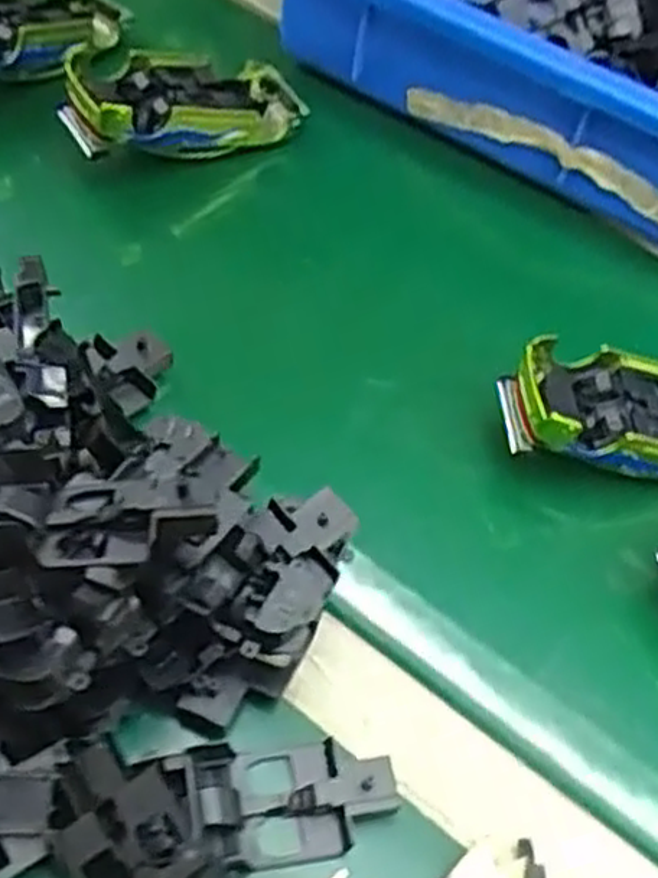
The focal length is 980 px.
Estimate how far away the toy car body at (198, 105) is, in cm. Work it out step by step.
Opposite edges: (57, 108), (307, 117)
True span ≈ 13.8 cm
Span in pixels = sqrt((307 - 57)^2 + (117 - 108)^2) = 250 px
Distance = focal length * true span / span in pixels = 980 * 13.8 / 250 = 54.1 cm
